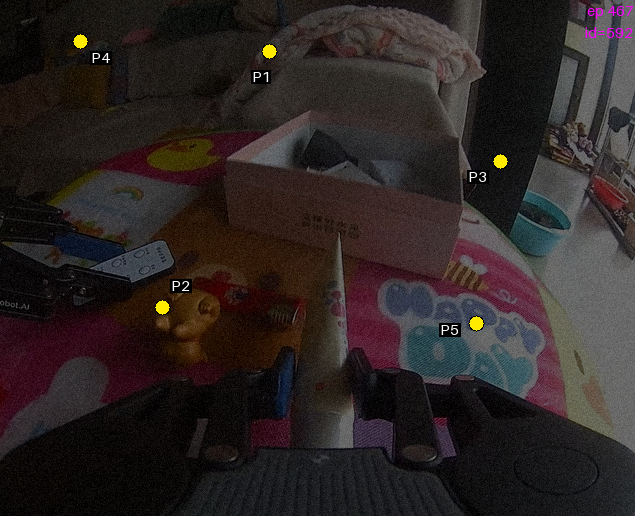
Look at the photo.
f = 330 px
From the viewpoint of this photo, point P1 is 0.568 m away.
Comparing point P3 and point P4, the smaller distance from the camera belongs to point P3.
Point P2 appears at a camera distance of 0.224 m.
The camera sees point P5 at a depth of 0.224 m.
